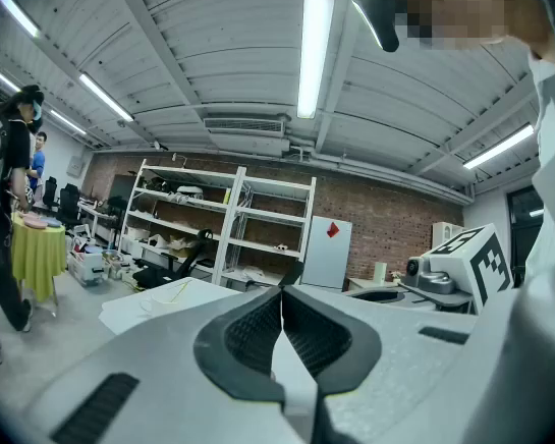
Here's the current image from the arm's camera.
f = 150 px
Depth to the spot at column 315, row 94, please.
Answer: 117 centimetres
Report the point-to-point distance between the brick wall seen at column 399, row 226 and the spot at column 296, row 162.
Answer: 227 centimetres
Let me know the depth of the brick wall seen at column 399, row 226.
Answer: 243 centimetres
The spot at column 148, row 195 or the spot at column 322, row 107, farther from camera?
Answer: The spot at column 148, row 195
Next: the spot at column 296, row 162 or the spot at column 334, row 72, which is closer to the camera?
Answer: The spot at column 334, row 72
